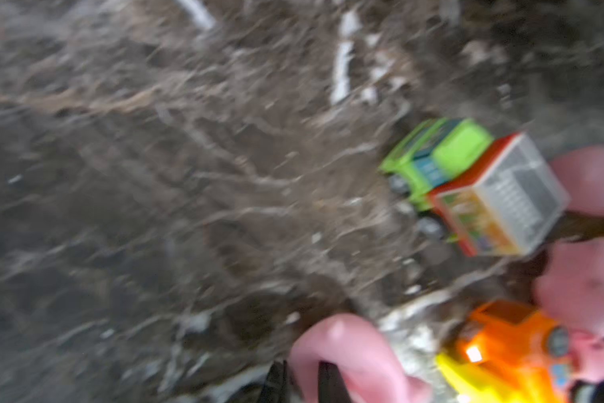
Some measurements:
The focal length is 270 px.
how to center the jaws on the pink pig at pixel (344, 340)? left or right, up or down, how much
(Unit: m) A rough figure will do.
Right by 0.01 m, up by 0.02 m.
